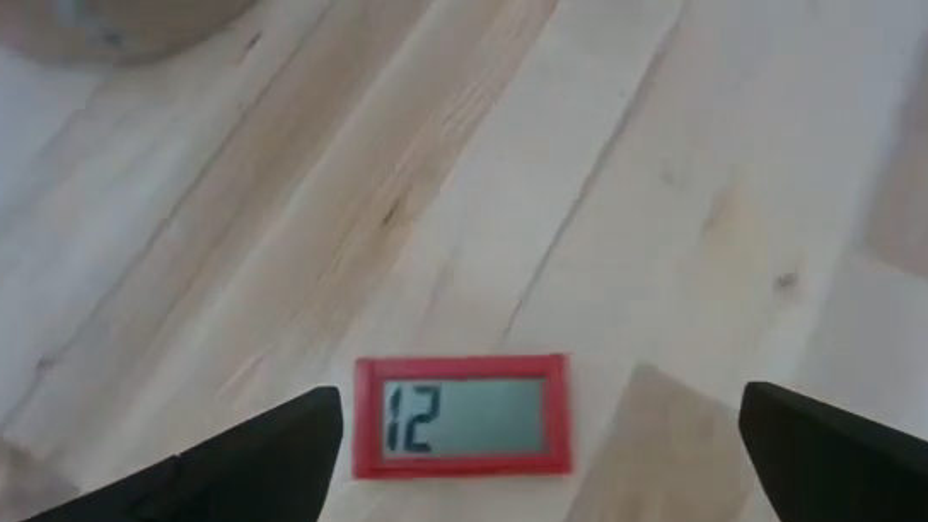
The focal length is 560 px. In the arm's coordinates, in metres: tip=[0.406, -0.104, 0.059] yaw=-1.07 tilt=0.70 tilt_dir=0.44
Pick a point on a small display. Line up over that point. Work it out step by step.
Small display: pixel (459, 415)
Spot straight below the gripper: (525, 444)
Error right in the picture ≈ -0.019 m
Error up in the picture ≈ 0.008 m
Picture right, in the arm's axes = (cos(yaw), sin(yaw)) = (cos(-1.07), sin(-1.07)) = (0.480, -0.877)
Picture up, in the arm's axes = (-sin(yaw), cos(yaw)) = (0.877, 0.480)
Move = error right × picture right + error up × picture up = -0.019 × (0.480, -0.877) + 0.008 × (0.877, 0.480) = (-0.002, 0.021) m
New position = tip + move = (0.406, -0.104) + (-0.002, 0.021) = (0.404, -0.083) m
Length of the move = √((-0.002)² + 0.021²) = 0.021 m
Lined up before moving (within 0.02 m)? 0.021 ≥ 0.02, so no
